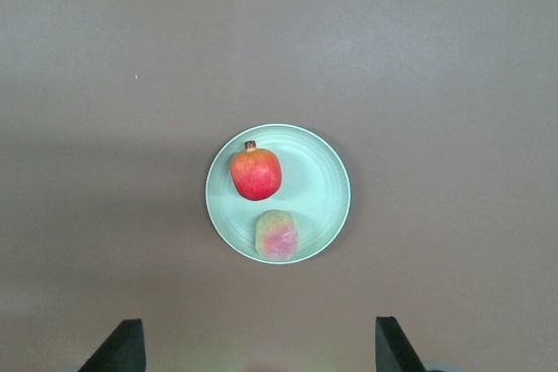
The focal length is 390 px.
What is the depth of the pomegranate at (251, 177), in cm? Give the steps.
True size: about 7.7 cm
Edge pixels: (239, 194), (272, 152)
Size in pixels = sqrt((272 - 239)^2 + (194 - 152)^2) = 53 px
Depth = focal length * true size / size in pixels = 390 * 7.7 / 53 = 56.7 cm
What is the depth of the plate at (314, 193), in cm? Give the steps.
True size: about 22.8 cm
Edge pixels: (205, 194), (350, 194)
Size in pixels = 350 - 205 = 145 px
Depth = focal length * true size / size in pixels = 390 * 22.8 / 145 = 61.3 cm
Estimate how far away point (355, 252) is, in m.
0.655
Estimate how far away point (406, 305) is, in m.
0.671
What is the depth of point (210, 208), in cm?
62.9
